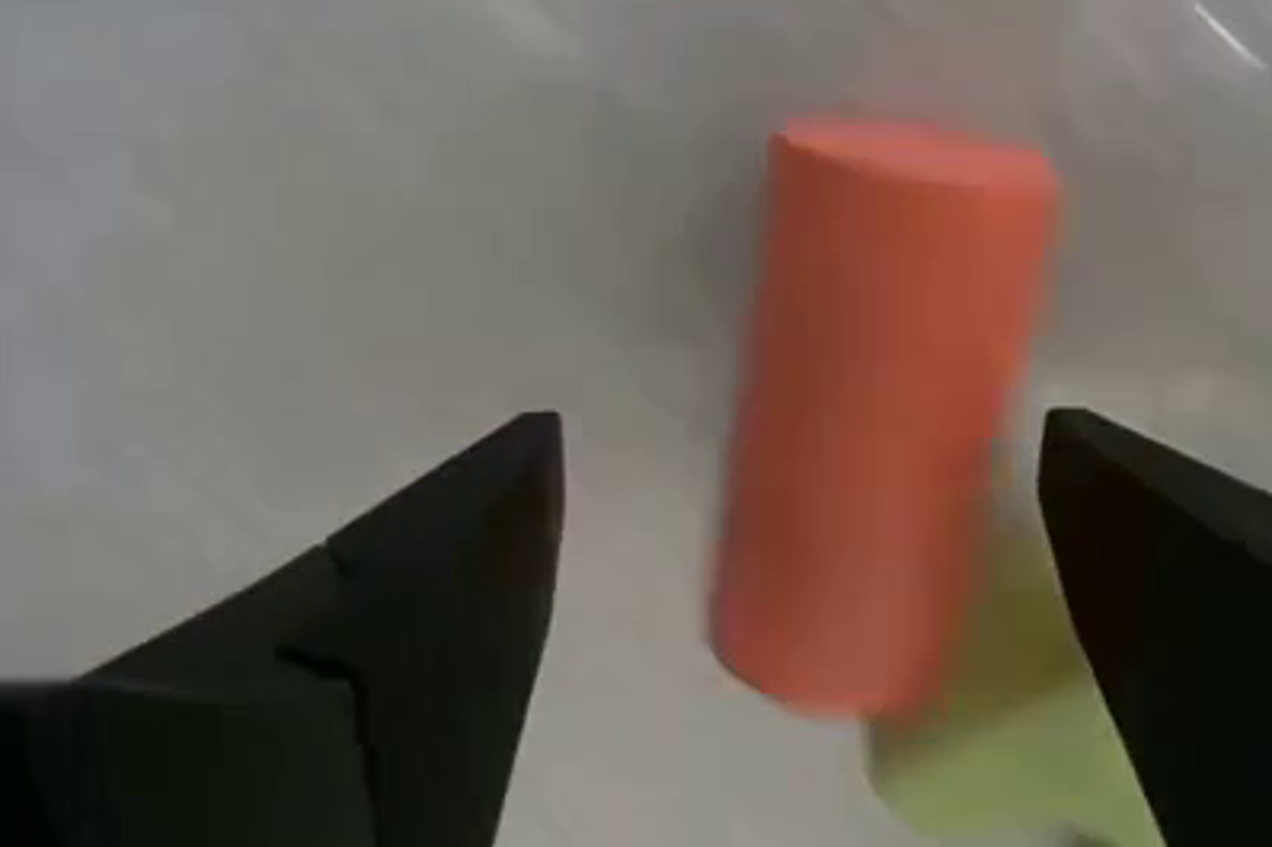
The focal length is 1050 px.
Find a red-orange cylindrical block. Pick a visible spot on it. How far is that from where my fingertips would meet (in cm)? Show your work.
Where the fingertips would meet: pixel (828, 472), depth ≈ 10.9 cm
Red-orange cylindrical block: pixel (909, 228), depth ≈ 9.9 cm
Ahead = object depth - fingertip depth = 9.9 - 10.9 = -1.0 cm
Right of the fingertips ≈ 0.7 cm
Down from the fingertips ≈ -2.5 cm
Straight-line distance = √(ahead² + right² + down²) = √((-1.0)² + 0.7² + (-2.5)²) = 2.8 cm
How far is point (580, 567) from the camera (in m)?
0.14
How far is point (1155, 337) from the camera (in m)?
0.12
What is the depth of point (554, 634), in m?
0.15
